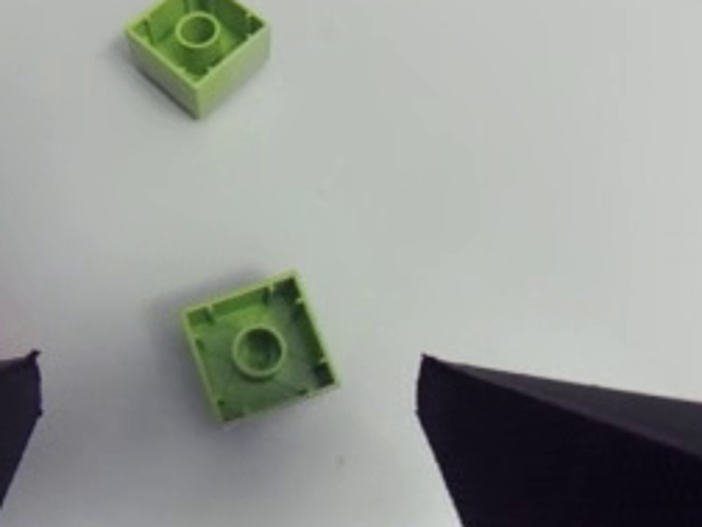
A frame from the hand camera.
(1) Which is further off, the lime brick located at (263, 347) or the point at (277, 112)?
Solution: Looks like the point at (277, 112).
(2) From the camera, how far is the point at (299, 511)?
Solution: About 166 millimeters from the camera.
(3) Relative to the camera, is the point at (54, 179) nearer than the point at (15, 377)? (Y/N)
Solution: N
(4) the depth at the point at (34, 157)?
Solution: It's 179 millimeters away.
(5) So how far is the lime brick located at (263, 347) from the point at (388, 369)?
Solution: Close to 39 millimeters.
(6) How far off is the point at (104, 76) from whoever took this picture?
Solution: That's 190 millimeters.
